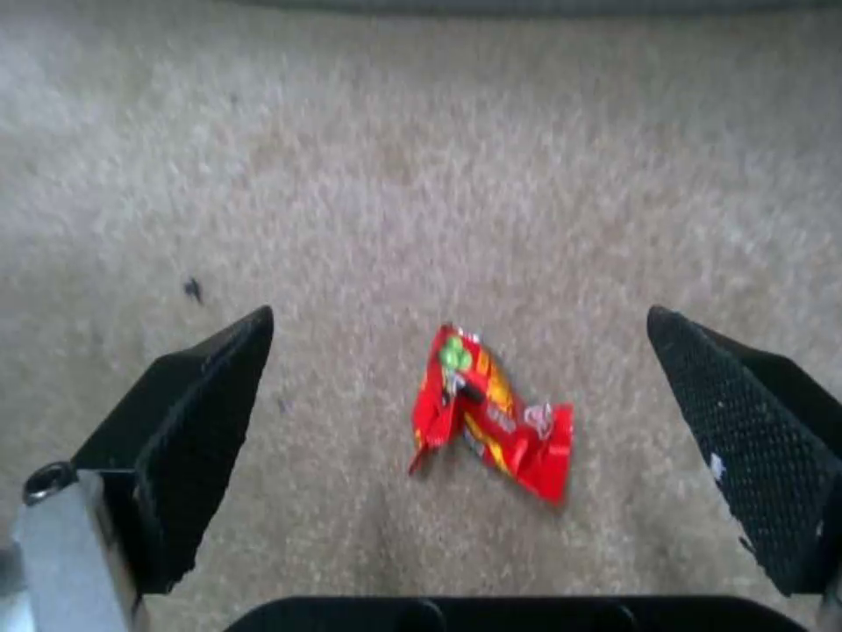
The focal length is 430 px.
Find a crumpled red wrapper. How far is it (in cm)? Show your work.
Pixel: (492, 412)
Edge pixels: (417, 396), (574, 429)
Size in the image = sqrt((574 - 417)**2 + (429 - 396)**2) = 160 px
Physical size ~ 7.5 cm
Distance = focal length * physical size / size in the image = 430 * 7.5 / 160 = 20.2 cm
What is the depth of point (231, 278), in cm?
24.9
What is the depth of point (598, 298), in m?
0.227
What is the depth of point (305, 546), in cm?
19.8
